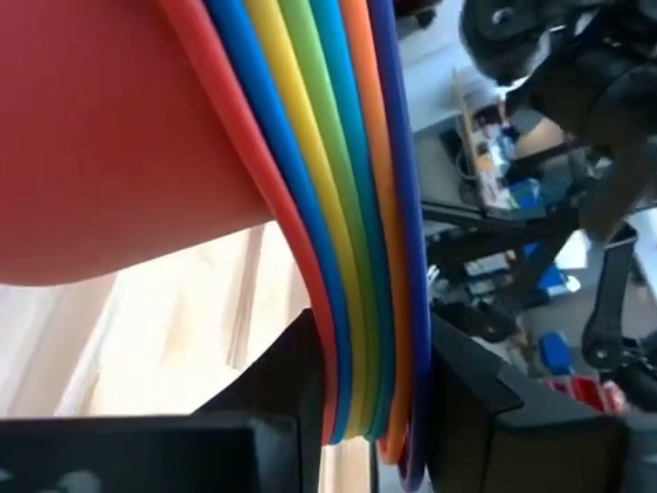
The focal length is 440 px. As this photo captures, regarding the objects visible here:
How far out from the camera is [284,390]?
6.5 centimetres

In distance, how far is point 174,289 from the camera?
0.337 metres

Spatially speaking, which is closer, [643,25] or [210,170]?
[210,170]

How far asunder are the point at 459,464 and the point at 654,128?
0.252 metres

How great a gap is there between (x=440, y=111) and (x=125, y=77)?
13.318 ft

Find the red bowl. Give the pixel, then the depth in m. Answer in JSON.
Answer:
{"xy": [60, 137], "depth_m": 0.064}

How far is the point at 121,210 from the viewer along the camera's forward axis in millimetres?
72

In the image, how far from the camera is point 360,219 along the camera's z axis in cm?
6.9

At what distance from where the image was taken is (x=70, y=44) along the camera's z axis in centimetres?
5.9

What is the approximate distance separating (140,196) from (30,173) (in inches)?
0.64

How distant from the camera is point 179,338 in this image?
0.326 metres

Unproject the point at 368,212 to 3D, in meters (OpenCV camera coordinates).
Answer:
(0.006, -0.005, 0.069)

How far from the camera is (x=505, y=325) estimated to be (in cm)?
73.1

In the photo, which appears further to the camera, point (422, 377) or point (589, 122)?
point (589, 122)

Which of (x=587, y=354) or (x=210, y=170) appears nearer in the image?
(x=210, y=170)

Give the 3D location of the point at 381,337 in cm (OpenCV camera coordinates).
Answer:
(0.9, 1.6, 7.9)

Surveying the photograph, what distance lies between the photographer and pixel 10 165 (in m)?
0.066

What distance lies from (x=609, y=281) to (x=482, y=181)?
2.682 m
